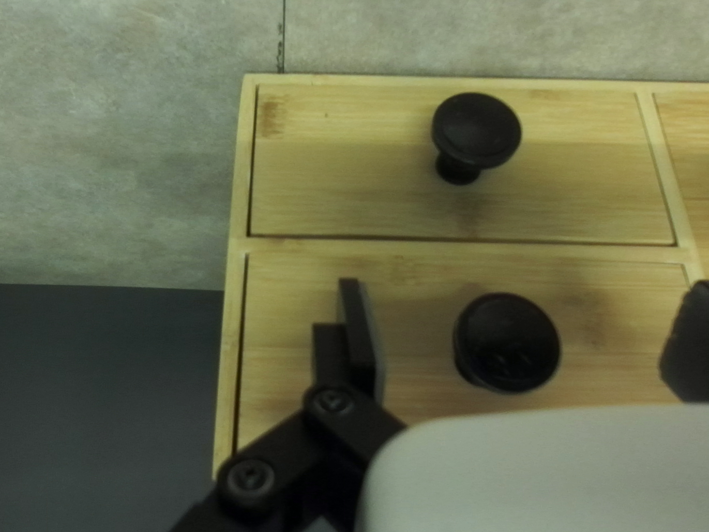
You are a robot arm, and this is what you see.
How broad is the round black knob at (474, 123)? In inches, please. 1.2
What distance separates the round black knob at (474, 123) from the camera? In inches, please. 7.5
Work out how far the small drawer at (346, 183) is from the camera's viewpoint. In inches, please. 8.1
